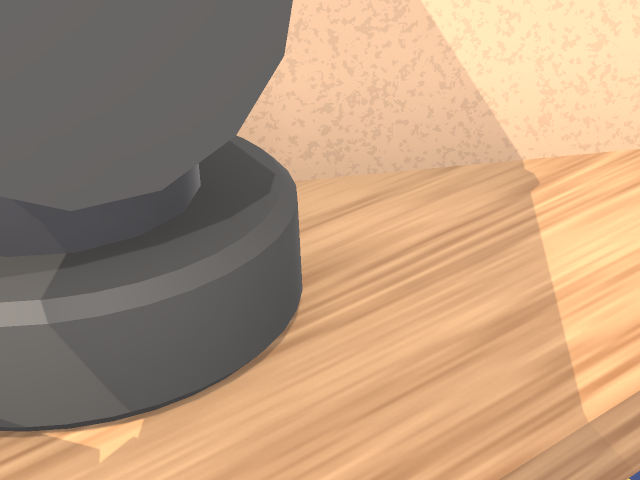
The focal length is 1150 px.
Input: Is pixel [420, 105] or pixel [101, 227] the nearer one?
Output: I'd say pixel [101, 227].
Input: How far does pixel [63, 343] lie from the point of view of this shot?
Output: It's roughly 257 mm from the lens.
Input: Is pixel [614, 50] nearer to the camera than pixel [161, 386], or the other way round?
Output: Looks like pixel [161, 386].
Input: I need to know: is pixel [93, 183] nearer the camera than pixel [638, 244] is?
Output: Yes.
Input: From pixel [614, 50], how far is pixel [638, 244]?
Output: My estimate is 83 mm.
